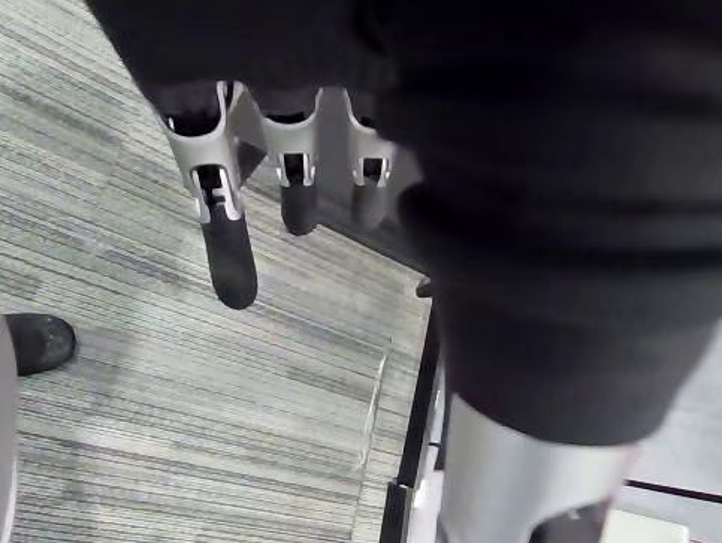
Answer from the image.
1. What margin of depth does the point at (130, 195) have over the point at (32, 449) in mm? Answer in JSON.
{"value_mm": 92}
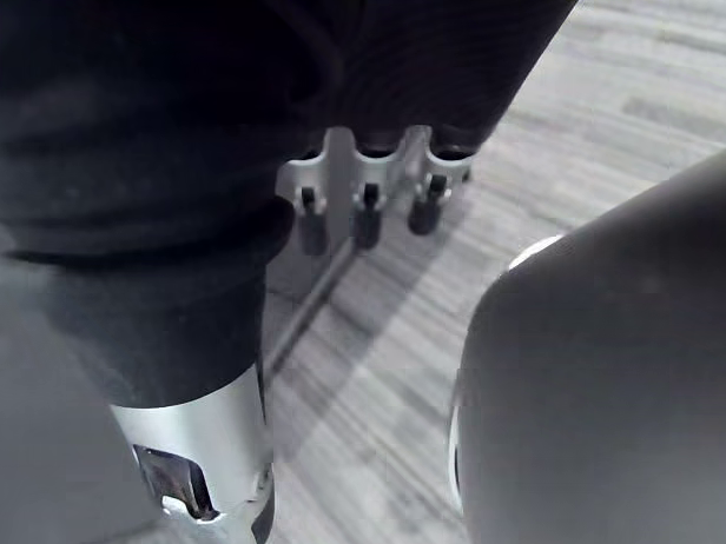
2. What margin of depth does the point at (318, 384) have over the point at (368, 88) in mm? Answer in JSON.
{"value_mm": 608}
